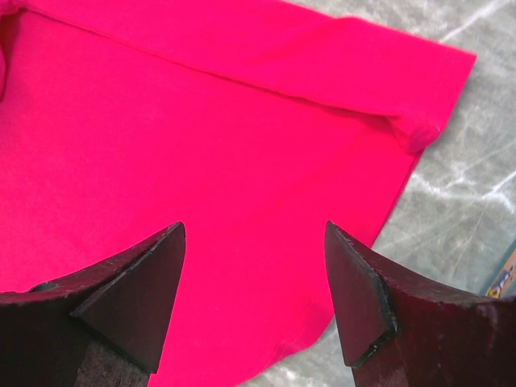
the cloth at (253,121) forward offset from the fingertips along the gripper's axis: 5 inches
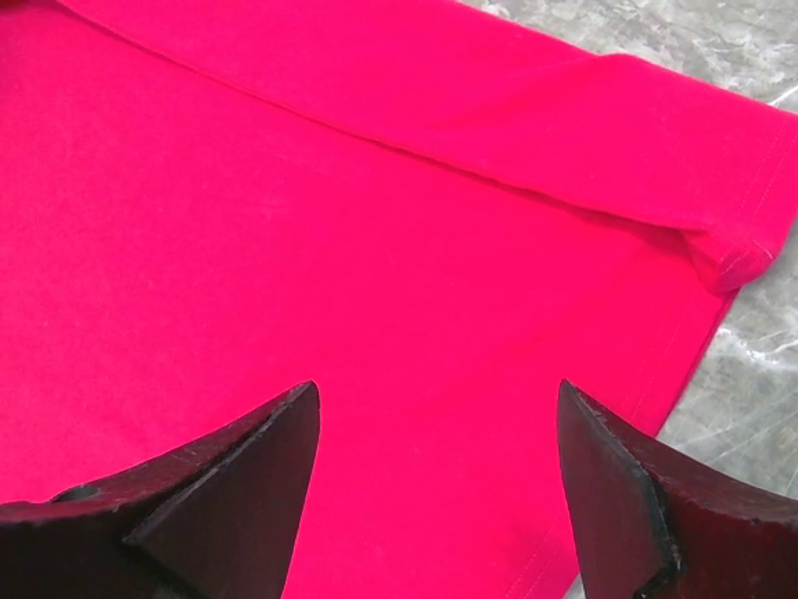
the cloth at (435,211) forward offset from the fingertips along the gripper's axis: 5 inches
